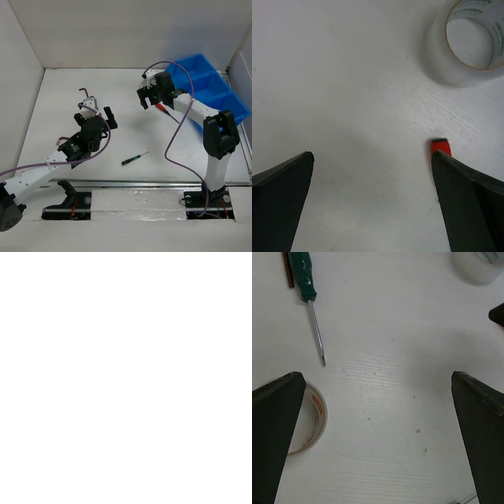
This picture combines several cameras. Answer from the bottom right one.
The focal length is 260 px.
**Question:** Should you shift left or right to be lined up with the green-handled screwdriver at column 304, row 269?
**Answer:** Left

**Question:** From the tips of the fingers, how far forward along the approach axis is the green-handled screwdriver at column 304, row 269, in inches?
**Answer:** 9.4 inches

